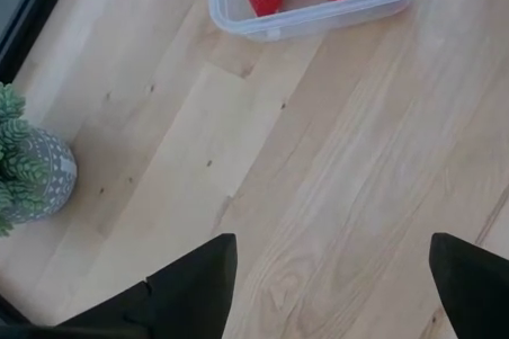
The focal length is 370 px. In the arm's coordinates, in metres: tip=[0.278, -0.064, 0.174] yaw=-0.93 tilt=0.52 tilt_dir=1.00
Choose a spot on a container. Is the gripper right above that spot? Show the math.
Container: at (312, 15)
Going straight down, the gripper lands at: (363, 243)
Gap right in the picture: about -0.031 m
Gap up in the picture: about 0.172 m
Picture right, in the arm's axes = (cos(yaw), sin(yaw)) = (cos(-0.93), sin(-0.93)) = (0.598, -0.802)
Picture up, in the arm's axes = (-sin(yaw), cos(yaw)) = (0.802, 0.598)
Move = gap right * picture right + gap up * picture up = -0.031 * (0.598, -0.802) + 0.172 * (0.802, 0.598) = (0.119, 0.128) m
New position = tip + move = (0.278, -0.064) + (0.119, 0.128) = (0.397, 0.064) m
Distance to move = sqrt(0.119^2 + 0.128^2) = 0.175 m
Lined up (within 0.02 m)? 0.175 >= 0.02, so no
